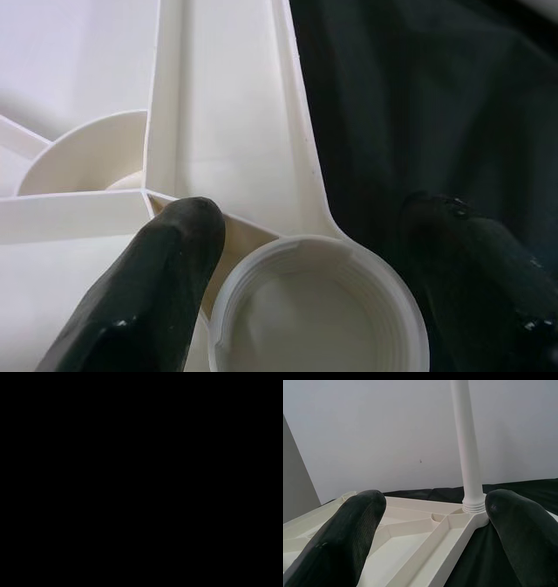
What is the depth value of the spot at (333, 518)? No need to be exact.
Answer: Approx. 6 cm
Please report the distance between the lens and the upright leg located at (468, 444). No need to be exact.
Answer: Approx. 31 cm
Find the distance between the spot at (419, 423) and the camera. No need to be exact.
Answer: Approx. 53 cm
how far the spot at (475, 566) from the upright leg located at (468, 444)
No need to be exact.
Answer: Approx. 20 cm
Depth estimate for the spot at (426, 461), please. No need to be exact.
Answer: Approx. 56 cm
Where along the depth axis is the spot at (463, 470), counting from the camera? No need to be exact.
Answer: Approx. 33 cm
